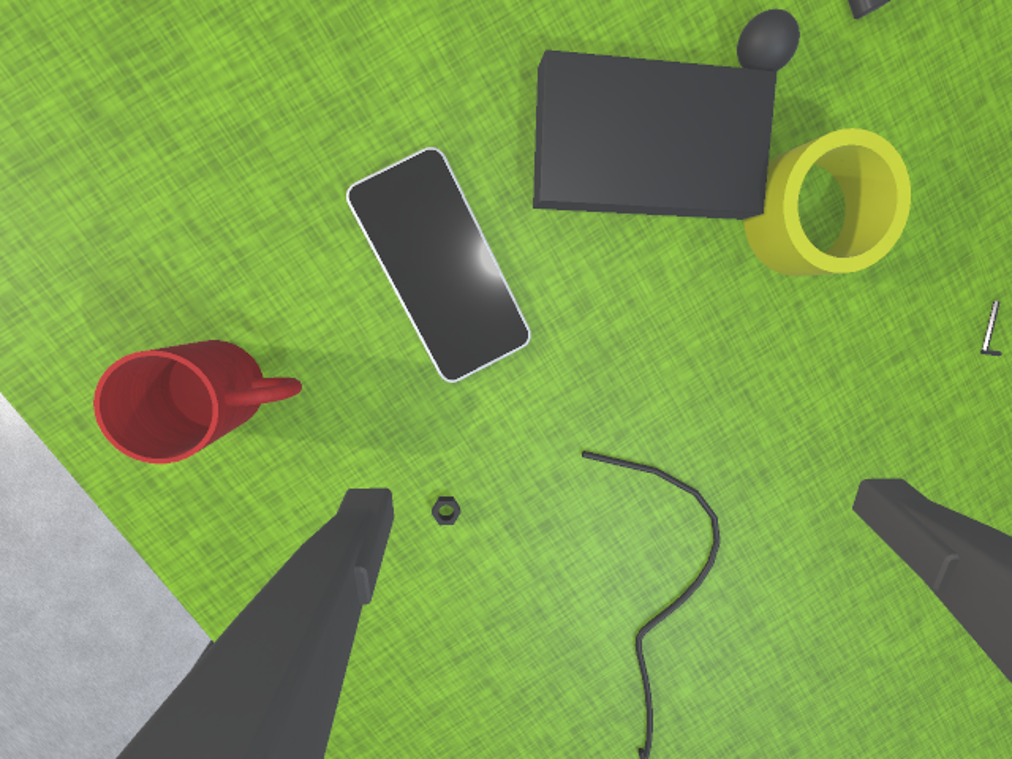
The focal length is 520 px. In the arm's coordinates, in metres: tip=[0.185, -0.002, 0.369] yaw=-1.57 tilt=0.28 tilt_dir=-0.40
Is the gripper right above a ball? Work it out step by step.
Ball: pixel (769, 40)
Where the gripper would land: (490, 356)
Error right in the picture ≈ 0.191 m
Error up in the picture ≈ 0.211 m
Picture right, in the arm's axes = (cos(yaw), sin(yaw)) = (cos(-1.57), sin(-1.57)) = (0.001, -1.000)
Picture up, in the arm's axes = (-sin(yaw), cos(yaw)) = (1.000, 0.001)
Move = error right · picture right + error up · picture up = 0.191 · (0.001, -1.000) + 0.211 · (1.000, 0.001) = (0.211, -0.191) m
Goal = tip + move = (0.185, -0.002) + (0.211, -0.191) = (0.396, -0.193) m
Distance to move = √(0.211² + (-0.191)²) = 0.285 m
Lined up (within 0.02 m)? 0.285 ≥ 0.02, so no
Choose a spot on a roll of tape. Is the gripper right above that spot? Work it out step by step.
Roll of tape: pixel (865, 201)
Where the gripper would land: (490, 356)
Error right in the picture ≈ 0.286 m
Error up in the picture ≈ 0.110 m
Picture right, in the arm's axes = (cos(yaw), sin(yaw)) = (cos(-1.57), sin(-1.57)) = (0.001, -1.000)
Picture up, in the arm's axes = (-sin(yaw), cos(yaw)) = (1.000, 0.001)
Move = error right · picture right + error up · picture up = 0.286 · (0.001, -1.000) + 0.110 · (1.000, 0.001) = (0.110, -0.286) m
Goal = tip + move = (0.185, -0.002) + (0.110, -0.286) = (0.295, -0.288) m
Distance to move = √(0.110² + (-0.286)²) = 0.306 m
Lined up (within 0.02 m)? 0.306 ≥ 0.02, so no
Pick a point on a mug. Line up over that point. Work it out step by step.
Mug: pixel (177, 402)
Where the gripper would land: (490, 356)
Error right in the picture ≈ -0.223 m
Error up in the picture ≈ -0.026 m
Picture right, in the arm's axes = (cos(yaw), sin(yaw)) = (cos(-1.57), sin(-1.57)) = (0.001, -1.000)
Picture up, in the arm's axes = (-sin(yaw), cos(yaw)) = (1.000, 0.001)
Move = error right · picture right + error up · picture up = -0.223 · (0.001, -1.000) + (-0.026) · (1.000, 0.001) = (-0.026, 0.223) m
Goal = tip + move = (0.185, -0.002) + (-0.026, 0.223) = (0.159, 0.221) m
Distance to move = √((-0.026)² + 0.223²) = 0.225 m
Lined up before moving (within 0.02 m)? 0.225 ≥ 0.02, so no
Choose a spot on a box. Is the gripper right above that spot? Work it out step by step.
Box: pixel (652, 136)
Where the gripper would land: (490, 356)
Error right in the picture ≈ 0.113 m
Error up in the picture ≈ 0.151 m
Picture right, in the arm's axes = (cos(yaw), sin(yaw)) = (cos(-1.57), sin(-1.57)) = (0.001, -1.000)
Picture up, in the arm's axes = (-sin(yaw), cos(yaw)) = (1.000, 0.001)
Move = error right · picture right + error up · picture up = 0.113 · (0.001, -1.000) + 0.151 · (1.000, 0.001) = (0.151, -0.113) m
Goal = tip + move = (0.185, -0.002) + (0.151, -0.113) = (0.336, -0.115) m
Distance to move = √(0.151² + (-0.113)²) = 0.189 m
Lined up (within 0.02 m)? 0.189 ≥ 0.02, so no
